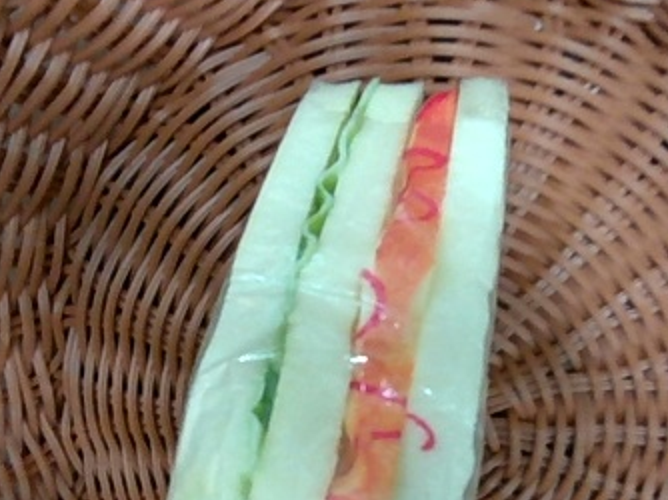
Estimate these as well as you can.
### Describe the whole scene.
A sandwich in clear wrapping sits in a brown woven basket. It has three pale layers like bread, with a wavy green filling in one gap and an orange-red filling in the other.

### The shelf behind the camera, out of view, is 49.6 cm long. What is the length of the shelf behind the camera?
49.6 cm

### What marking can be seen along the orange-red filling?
There are thin, curly pinkish-red squiggles along it.

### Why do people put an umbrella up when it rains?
People put up an umbrella to keep themselves dry.

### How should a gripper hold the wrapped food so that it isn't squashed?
Gently, with a light grip

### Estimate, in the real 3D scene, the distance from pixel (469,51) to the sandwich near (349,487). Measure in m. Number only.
0.120

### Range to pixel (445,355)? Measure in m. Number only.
0.136

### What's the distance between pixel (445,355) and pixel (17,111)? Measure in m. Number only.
0.123

